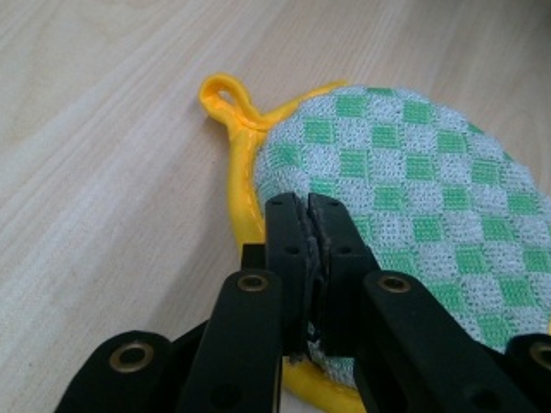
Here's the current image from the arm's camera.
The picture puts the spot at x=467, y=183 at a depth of 4.6 in.
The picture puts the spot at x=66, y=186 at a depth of 5.2 in.
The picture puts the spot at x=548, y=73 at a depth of 7.8 in.
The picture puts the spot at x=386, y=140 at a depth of 4.7 in.
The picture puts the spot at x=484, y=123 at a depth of 7.0 in.
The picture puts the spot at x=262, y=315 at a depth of 2.5 in.
